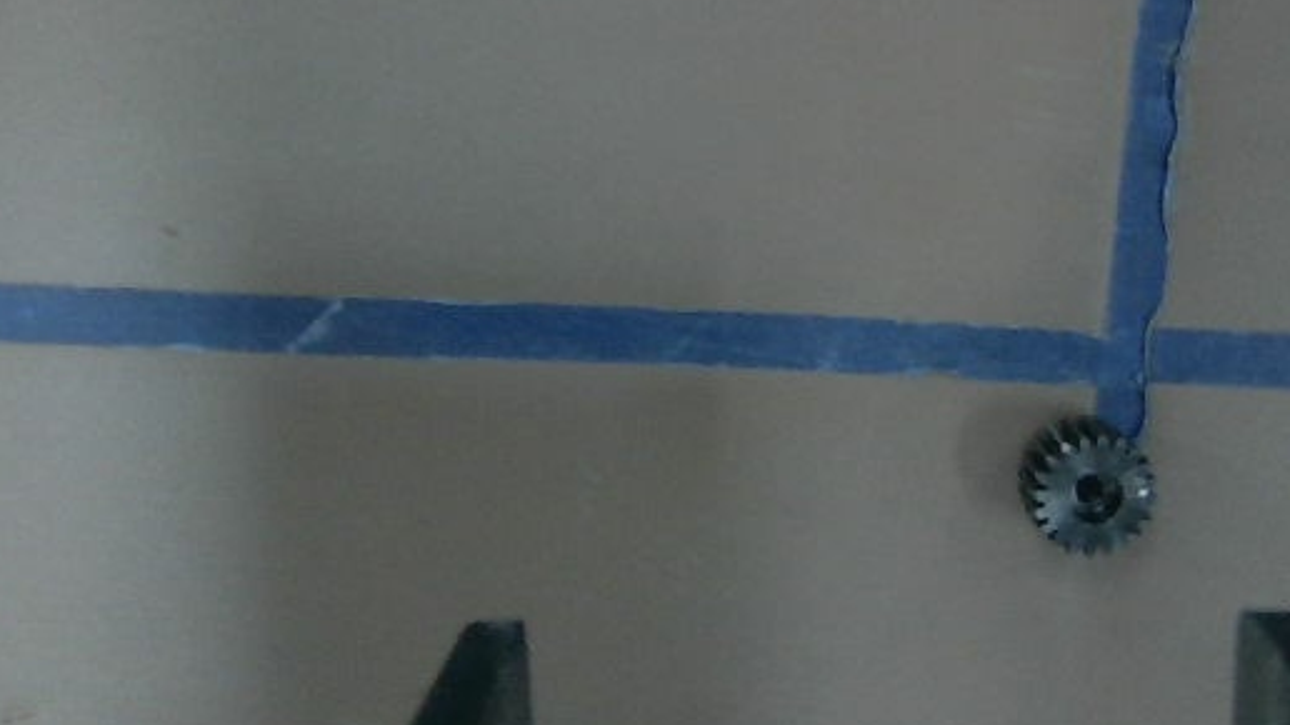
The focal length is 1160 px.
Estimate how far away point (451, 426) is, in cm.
17.2
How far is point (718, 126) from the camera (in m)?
0.168
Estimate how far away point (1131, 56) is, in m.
0.177
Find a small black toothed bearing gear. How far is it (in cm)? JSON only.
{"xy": [1086, 476], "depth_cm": 17.3}
